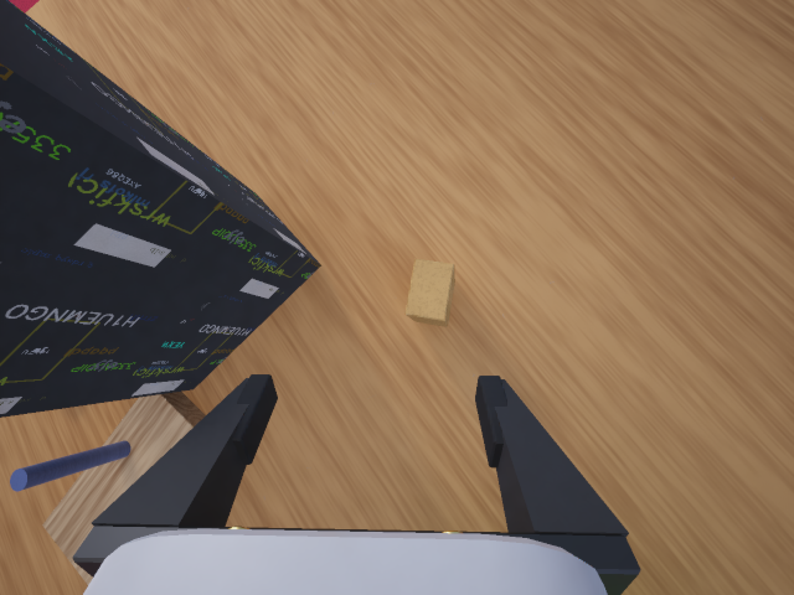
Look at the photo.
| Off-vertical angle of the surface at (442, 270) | 89° |
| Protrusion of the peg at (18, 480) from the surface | 6.6cm |
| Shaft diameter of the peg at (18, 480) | 1.3cm |
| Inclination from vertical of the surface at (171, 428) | 90° |
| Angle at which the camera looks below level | 77° |
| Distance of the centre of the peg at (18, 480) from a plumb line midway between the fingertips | 24.2cm |
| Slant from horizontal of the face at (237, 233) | 90° |
